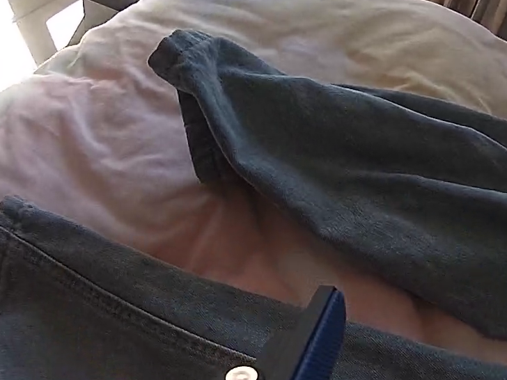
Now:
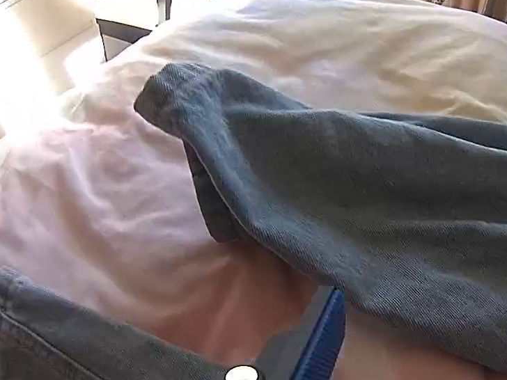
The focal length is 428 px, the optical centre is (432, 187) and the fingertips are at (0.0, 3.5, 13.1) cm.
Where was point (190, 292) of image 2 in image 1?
[176, 222]
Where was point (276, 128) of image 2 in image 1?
[260, 88]
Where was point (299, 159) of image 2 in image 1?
[276, 115]
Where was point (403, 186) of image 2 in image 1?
[359, 143]
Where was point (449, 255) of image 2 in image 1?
[392, 200]
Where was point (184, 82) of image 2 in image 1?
[191, 45]
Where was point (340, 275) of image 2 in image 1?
[304, 208]
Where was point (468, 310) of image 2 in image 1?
[403, 245]
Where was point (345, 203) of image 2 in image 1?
[310, 152]
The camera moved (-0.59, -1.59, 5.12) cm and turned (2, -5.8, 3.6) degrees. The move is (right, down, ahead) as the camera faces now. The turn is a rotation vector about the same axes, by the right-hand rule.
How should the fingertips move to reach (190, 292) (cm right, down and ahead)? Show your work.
Same point in image 1: (176, 222)
Lens distortion: too large to triangulate
Depth by eye ≈ 19.4 cm
Right of the camera ≈ -12.7 cm
Down from the camera ≈ 5.5 cm
From the fingertips = (right, down, depth) - fingertips = (-12.7, 5.5, 19.4) - (0.0, 3.5, 13.1) = (-12.7, 2.0, 6.3) cm
Between the fingers? no
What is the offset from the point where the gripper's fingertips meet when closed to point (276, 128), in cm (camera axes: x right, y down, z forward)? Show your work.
Same point in image 1: (260, 88)
Lens distortion: too large to triangulate
Depth by eye ≈ 19.4 cm
Right of the camera ≈ -7.5 cm
Down from the camera ≈ -2.8 cm
From the fingertips = (right, down, depth) - fingertips = (-7.5, -2.8, 19.4) - (0.0, 3.5, 13.1) = (-7.5, -6.3, 6.3) cm
Between the fingers? no
